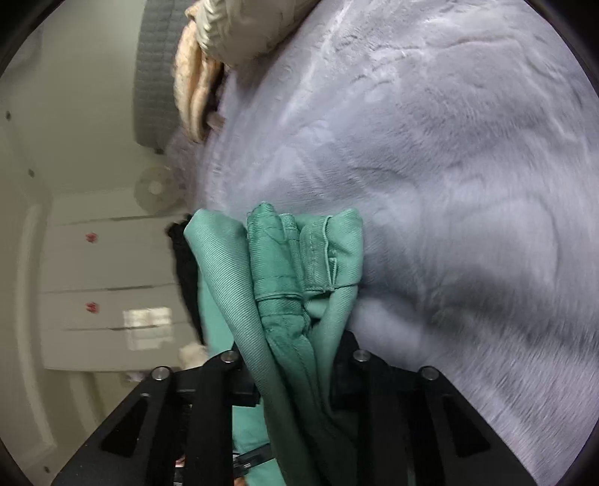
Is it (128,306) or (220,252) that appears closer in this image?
(220,252)

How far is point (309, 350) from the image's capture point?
8.8 centimetres

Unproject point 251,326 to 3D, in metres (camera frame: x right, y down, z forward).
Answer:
(-0.017, 0.027, 0.082)

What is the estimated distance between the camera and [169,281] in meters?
1.91

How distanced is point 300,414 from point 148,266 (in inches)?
88.39

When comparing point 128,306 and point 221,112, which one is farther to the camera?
point 128,306

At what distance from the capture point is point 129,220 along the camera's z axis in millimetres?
1858

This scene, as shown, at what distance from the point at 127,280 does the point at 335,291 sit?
2251mm

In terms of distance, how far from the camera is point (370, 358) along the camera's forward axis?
0.07 meters

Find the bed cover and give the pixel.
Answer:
(467,168)

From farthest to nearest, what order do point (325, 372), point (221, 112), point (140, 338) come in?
point (140, 338), point (221, 112), point (325, 372)

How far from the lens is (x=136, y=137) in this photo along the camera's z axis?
1312 millimetres

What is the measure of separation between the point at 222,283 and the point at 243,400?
0.147ft

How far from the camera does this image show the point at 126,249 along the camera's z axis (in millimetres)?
1768

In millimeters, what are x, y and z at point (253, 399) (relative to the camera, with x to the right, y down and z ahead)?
(-15, 50, 67)

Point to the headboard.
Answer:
(157, 75)

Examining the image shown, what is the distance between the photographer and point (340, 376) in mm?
72

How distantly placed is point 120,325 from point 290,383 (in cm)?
219.4

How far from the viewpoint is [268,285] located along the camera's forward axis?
0.09 metres
